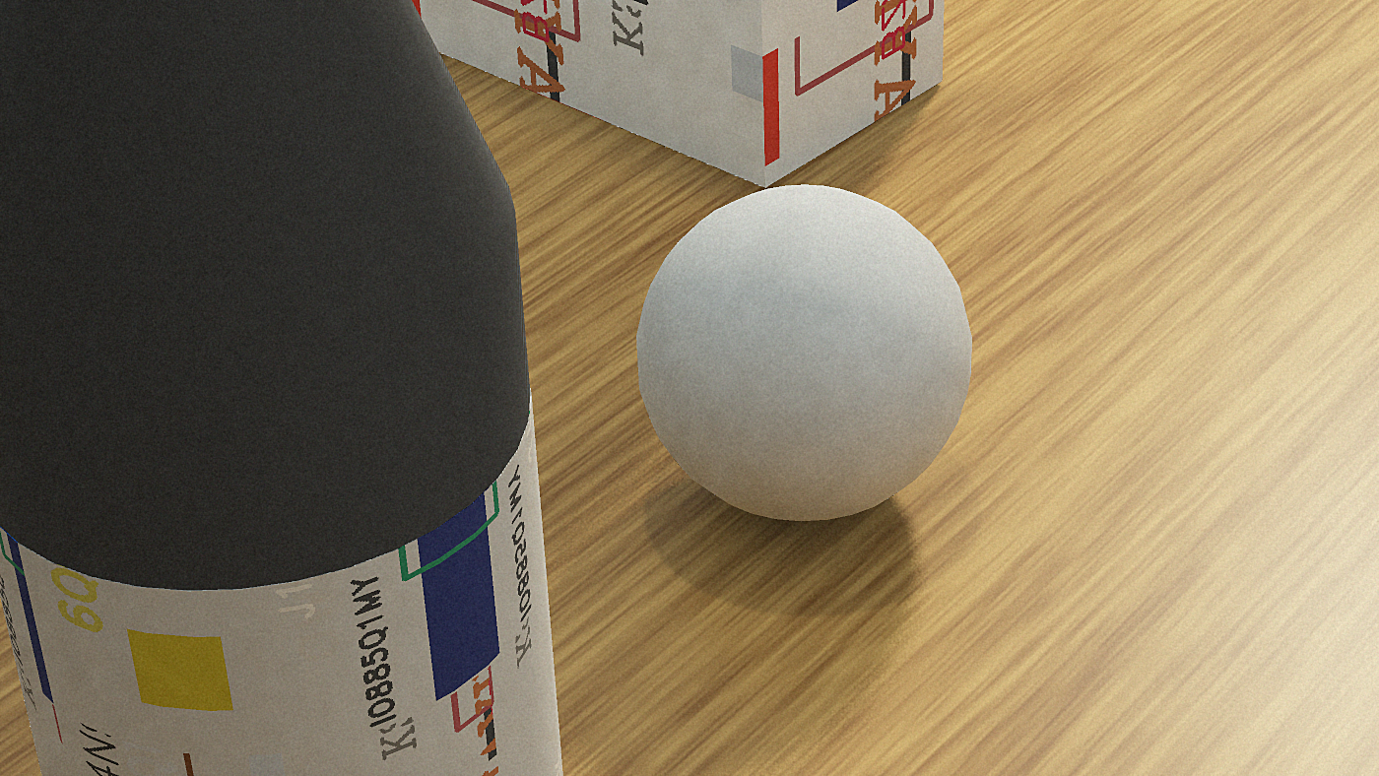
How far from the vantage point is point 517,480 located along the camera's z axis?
0.280 metres

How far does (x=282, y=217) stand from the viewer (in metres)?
0.246

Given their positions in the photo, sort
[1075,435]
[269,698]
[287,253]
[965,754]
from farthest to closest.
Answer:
[1075,435] → [965,754] → [269,698] → [287,253]

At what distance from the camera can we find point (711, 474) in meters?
0.435

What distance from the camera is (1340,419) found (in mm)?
475

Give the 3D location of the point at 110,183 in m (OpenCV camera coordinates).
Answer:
(-0.053, -0.019, 0.243)

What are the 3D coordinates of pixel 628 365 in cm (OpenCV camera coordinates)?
(-1.1, -0.4, 49.7)

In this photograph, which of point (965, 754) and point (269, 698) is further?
point (965, 754)

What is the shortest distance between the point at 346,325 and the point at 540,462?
0.223 metres

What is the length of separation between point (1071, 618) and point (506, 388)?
0.182m

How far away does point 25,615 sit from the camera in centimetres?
27.6

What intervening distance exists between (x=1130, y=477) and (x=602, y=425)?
3.75 inches

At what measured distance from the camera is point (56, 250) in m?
0.247

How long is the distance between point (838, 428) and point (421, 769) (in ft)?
0.504

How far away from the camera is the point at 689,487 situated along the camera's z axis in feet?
1.525

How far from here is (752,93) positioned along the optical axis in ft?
1.766

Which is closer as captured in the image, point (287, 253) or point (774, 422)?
point (287, 253)
